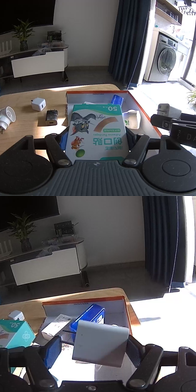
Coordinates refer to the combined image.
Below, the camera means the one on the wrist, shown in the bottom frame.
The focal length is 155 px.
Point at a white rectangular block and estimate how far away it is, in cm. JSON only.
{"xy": [101, 342], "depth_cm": 11.3}
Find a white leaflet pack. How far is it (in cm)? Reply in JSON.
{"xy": [55, 325], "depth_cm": 34.4}
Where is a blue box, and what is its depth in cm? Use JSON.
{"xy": [91, 315], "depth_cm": 30.9}
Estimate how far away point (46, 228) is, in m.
1.417
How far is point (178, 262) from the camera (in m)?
1.076
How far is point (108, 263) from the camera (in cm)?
165.6
